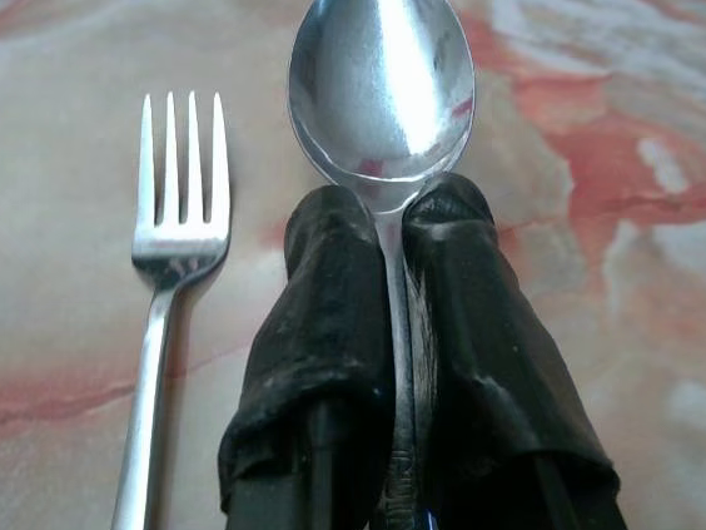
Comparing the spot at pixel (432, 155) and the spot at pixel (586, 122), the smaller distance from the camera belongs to the spot at pixel (432, 155).
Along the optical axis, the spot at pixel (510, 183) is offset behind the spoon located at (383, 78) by 0.038 m.
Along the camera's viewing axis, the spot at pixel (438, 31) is 0.111 m out.
